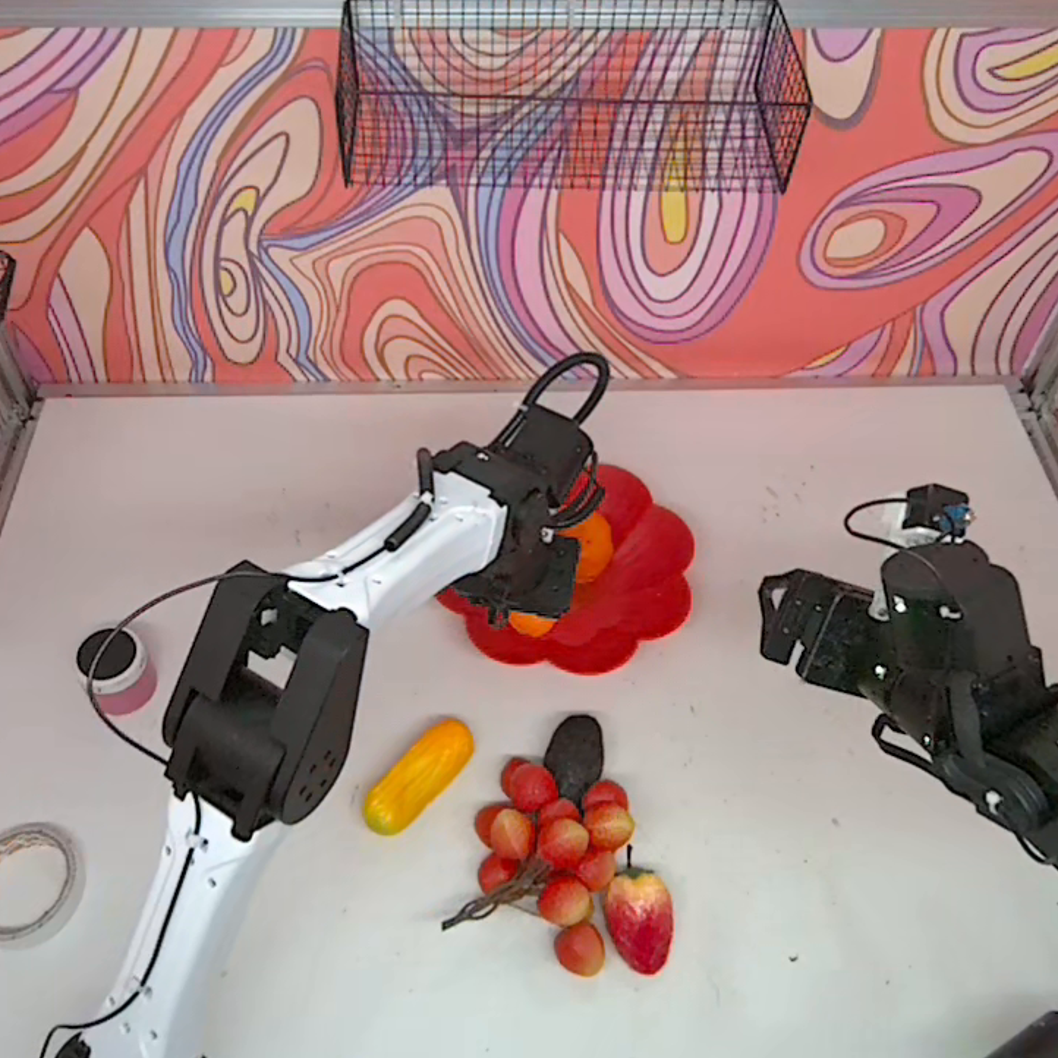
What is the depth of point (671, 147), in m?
1.060
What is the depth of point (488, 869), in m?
0.852
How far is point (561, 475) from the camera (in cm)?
85.2
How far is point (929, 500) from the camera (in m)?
0.688
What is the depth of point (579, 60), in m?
0.993
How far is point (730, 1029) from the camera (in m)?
0.812
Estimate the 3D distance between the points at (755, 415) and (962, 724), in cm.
69.2
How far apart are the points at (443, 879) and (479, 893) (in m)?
0.053
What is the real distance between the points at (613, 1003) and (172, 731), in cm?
42.7
